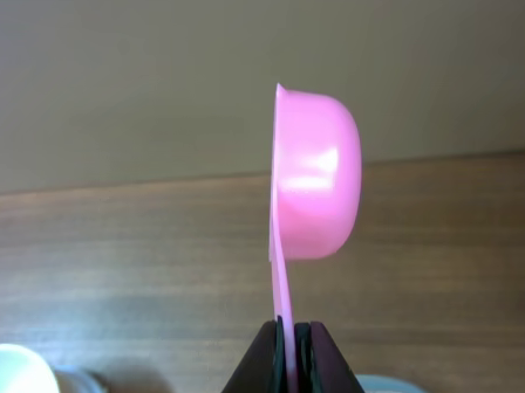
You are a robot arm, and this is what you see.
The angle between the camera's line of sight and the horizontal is 55 deg.
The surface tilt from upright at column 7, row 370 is 24 deg.
